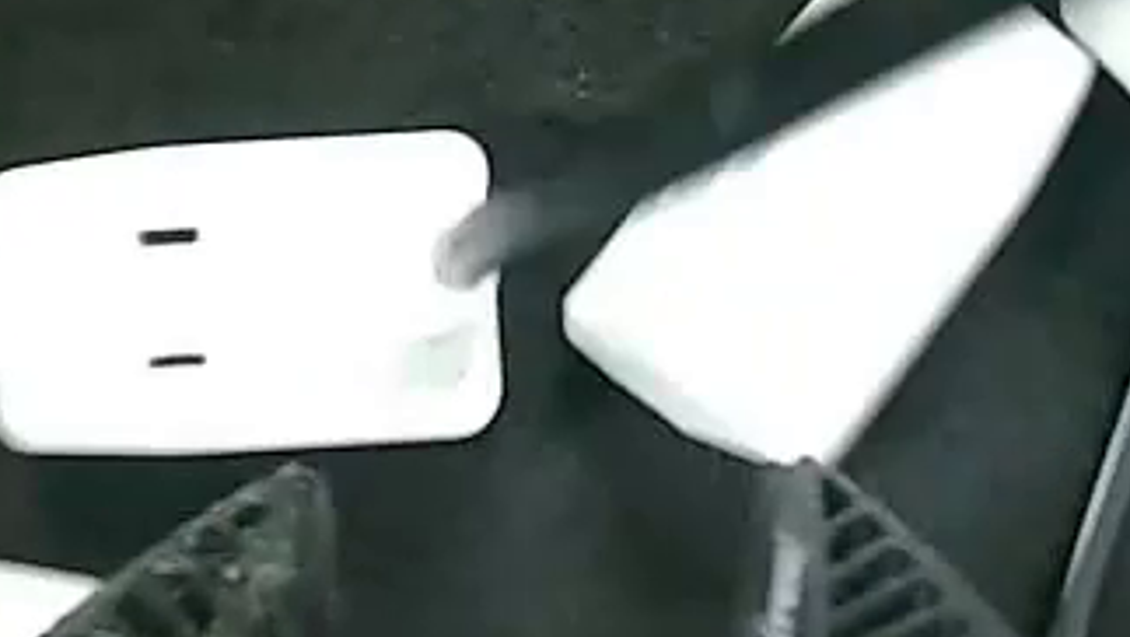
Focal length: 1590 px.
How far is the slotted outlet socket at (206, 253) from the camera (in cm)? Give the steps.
Physical size: about 3.0 cm
Opposite edges: (200, 146), (218, 453)
Apparent size = sqrt((218 - 200)^2 + (453 - 146)^2) = 308 px
Distance from the camera = focal length * physical size / apparent size = 1590 * 3.0 / 308 = 15.5 cm
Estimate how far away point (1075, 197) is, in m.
0.172
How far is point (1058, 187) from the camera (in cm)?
17.2
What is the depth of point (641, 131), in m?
0.161
